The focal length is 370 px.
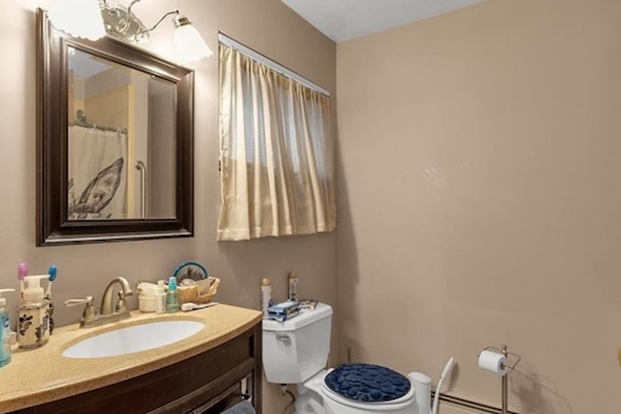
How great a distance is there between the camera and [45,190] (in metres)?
1.14

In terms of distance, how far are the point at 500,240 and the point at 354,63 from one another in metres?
1.52

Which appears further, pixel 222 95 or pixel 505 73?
pixel 505 73

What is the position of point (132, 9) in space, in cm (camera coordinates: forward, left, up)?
(142, 66, 73)

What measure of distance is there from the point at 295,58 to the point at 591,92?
1.60 meters

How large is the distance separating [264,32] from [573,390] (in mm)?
2516

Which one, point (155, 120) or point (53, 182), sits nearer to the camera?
point (53, 182)

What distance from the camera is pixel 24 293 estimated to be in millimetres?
989

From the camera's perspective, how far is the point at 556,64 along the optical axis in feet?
6.44

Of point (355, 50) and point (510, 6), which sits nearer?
point (510, 6)

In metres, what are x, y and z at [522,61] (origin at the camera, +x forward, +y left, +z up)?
(2.05, -1.17, 0.80)

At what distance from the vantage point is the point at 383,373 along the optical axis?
1845 millimetres

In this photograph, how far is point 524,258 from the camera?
2012mm

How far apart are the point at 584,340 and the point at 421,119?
4.98 ft

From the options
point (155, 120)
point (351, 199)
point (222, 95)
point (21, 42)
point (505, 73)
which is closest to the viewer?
point (21, 42)

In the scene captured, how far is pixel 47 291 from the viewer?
108 centimetres

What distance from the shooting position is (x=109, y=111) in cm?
134

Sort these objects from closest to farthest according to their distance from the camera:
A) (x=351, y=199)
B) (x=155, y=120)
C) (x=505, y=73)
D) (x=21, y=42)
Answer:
(x=21, y=42) < (x=155, y=120) < (x=505, y=73) < (x=351, y=199)

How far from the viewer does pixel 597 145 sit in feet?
6.07

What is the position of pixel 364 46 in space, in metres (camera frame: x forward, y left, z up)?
(2.57, -0.38, 1.09)

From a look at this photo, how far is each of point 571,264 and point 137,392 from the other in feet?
6.78

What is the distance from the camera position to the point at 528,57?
2035 millimetres

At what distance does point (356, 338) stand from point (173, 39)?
6.81 feet
